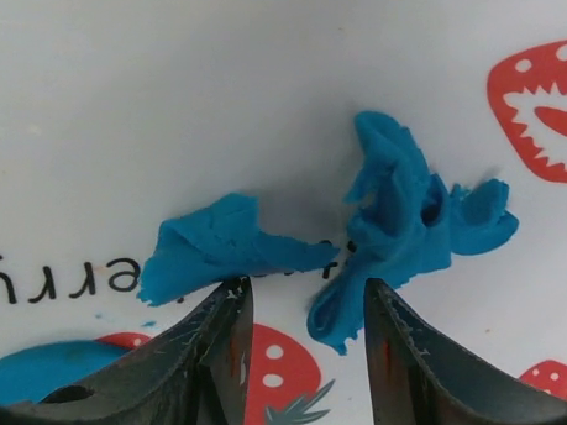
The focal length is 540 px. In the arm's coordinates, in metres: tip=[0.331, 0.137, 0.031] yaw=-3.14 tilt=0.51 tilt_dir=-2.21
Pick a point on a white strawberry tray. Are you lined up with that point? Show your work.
White strawberry tray: pixel (77, 72)
Spot straight below the gripper: (302, 281)
Offset right in the image ≈ -0.049 m
Offset up in the image ≈ 0.059 m
Image right, in the arm's axes = (cos(yaw), sin(yaw)) = (cos(-3.14), sin(-3.14)) = (-1.000, -0.002)
Image up, in the arm's axes = (-sin(yaw), cos(yaw)) = (0.002, -1.000)
Move = offset right × image right + offset up × image up = -0.049 × (-1.000, -0.002) + 0.059 × (0.002, -1.000) = (0.049, -0.059) m
Target = tip + move = (0.331, 0.137) + (0.049, -0.059) = (0.380, 0.078) m
Distance to move = √(0.049² + (-0.059)²) = 0.077 m
Lined up (within 0.02 m)? 0.077 ≥ 0.02, so no
